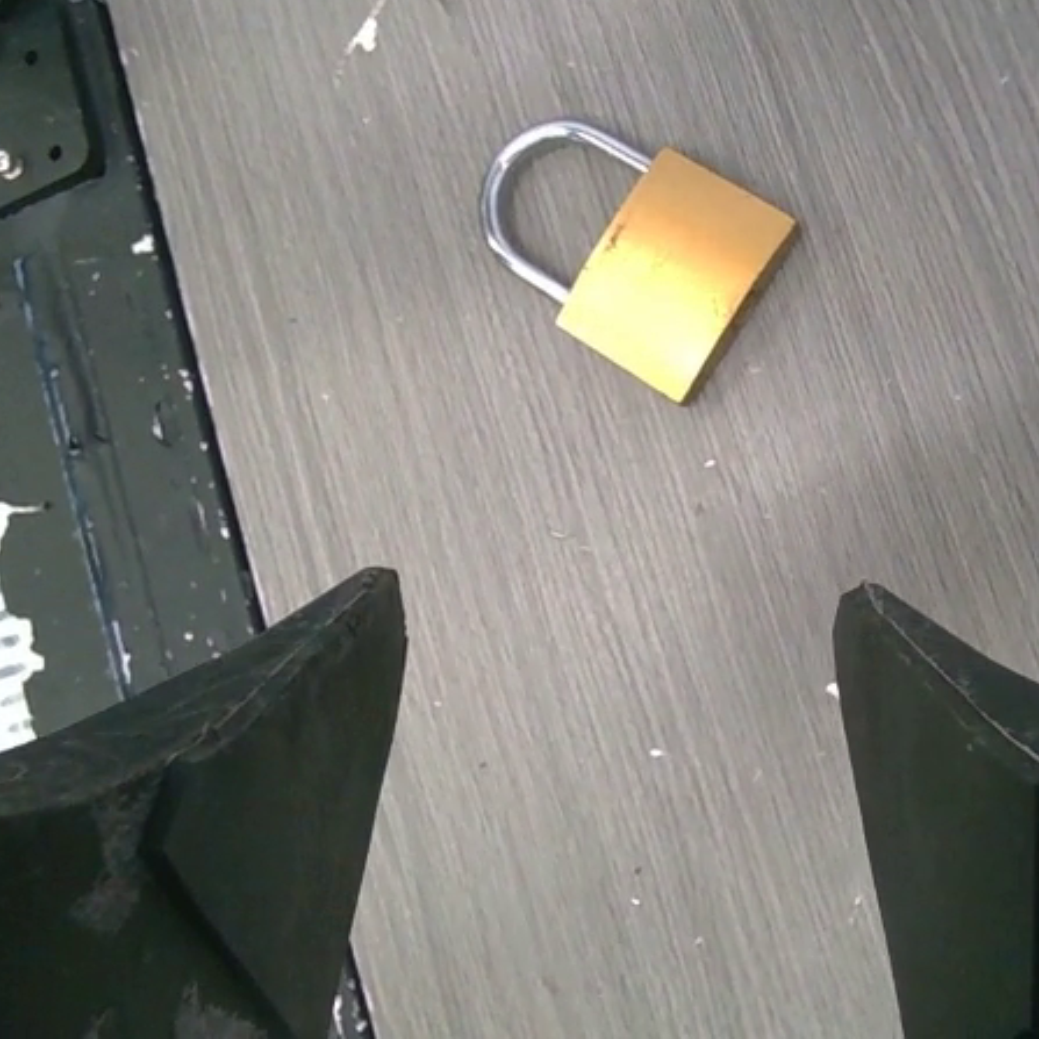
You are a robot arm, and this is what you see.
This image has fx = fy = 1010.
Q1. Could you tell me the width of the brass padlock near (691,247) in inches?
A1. 2.5 inches

